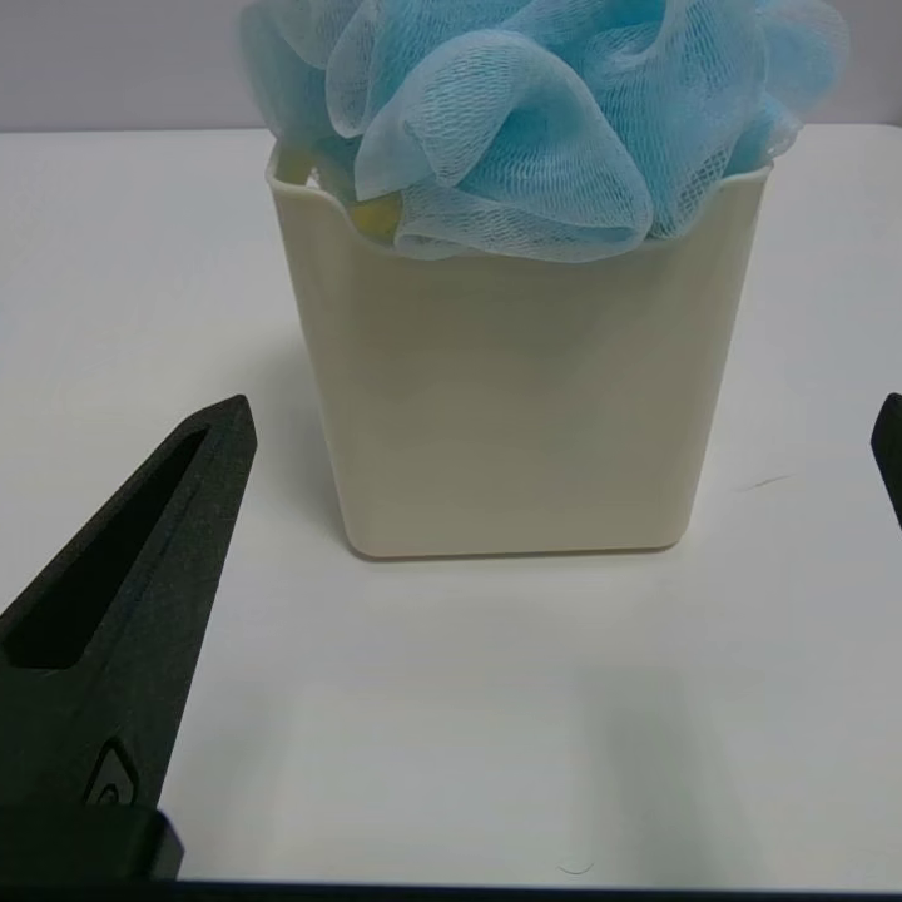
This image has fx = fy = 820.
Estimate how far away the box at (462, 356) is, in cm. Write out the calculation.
True size ≈ 10.8 cm
Edges: (307, 348), (723, 370)
Size in pixels = √((723 - 307)² + (370 - 348)²) = 417 px
Depth = focal length × true size / size in pixels = 820 × 10.8 / 417 = 21.2 cm
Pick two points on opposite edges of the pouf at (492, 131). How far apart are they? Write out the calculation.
True size ≈ 11.9 cm
Edges: (272, 131), (797, 131)
Size in pixels = 797 - 272 = 525 px
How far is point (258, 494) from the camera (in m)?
0.29
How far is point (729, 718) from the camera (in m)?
0.21
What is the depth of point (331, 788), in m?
0.20
